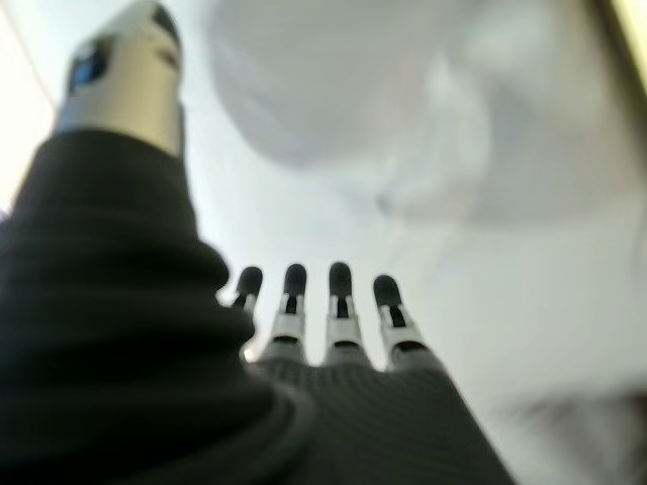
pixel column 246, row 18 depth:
181 millimeters
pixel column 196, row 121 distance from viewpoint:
234 millimeters
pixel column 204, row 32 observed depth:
195 millimeters
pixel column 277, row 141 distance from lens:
213 millimeters
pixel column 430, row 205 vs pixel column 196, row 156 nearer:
pixel column 430, row 205
